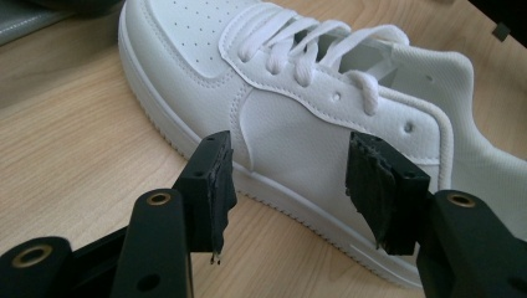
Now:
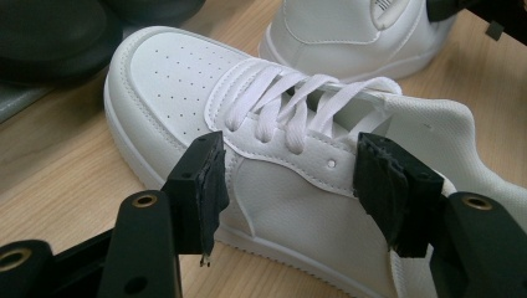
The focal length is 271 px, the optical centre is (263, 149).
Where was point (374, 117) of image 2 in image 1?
[381, 66]
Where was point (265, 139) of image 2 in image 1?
[275, 71]
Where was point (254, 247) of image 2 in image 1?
[250, 186]
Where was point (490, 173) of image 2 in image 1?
[481, 136]
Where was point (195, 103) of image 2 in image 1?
[210, 34]
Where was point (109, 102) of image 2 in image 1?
[125, 29]
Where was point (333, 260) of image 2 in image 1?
[326, 198]
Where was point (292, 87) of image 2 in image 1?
[305, 30]
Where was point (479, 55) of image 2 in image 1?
[483, 54]
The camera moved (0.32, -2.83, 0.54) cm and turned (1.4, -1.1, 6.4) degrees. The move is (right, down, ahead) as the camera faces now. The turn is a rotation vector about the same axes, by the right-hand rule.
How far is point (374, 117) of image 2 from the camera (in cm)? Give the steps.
Same point in image 1: (381, 66)
Lens distortion: small
Corrected for the turn = (381, 66) rotated by (-1.4, 1.1, -6.4) degrees = (377, 60)
Shift in y = 60 - 117 = -57 px
Pixels from centre = 60 - 149 = -89 px
Depth = (focal length * move down - pixels from centre * move ahead) / shift = (271 * (-2.83) - (-89) * 0.54) / (-57) = (-766.93 - (-48.06)) / (-57) = -718.87 / (-57) = 12.6 cm
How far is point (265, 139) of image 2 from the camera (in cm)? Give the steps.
Same point in image 1: (275, 71)
Lens distortion: small
Corrected for the turn = (275, 71) rotated by (-1.4, 1.1, -6.4) degrees = (272, 77)
Shift in y = 77 - 139 = -62 px
Pixels from centre = 77 - 149 = -72 px
Depth = (focal length * move down - pixels from centre * move ahead) / shift = (271 * (-2.83) - (-72) * 0.54) / (-62) = (-766.93 - (-38.88)) / (-62) = -728.05 / (-62) = 11.7 cm
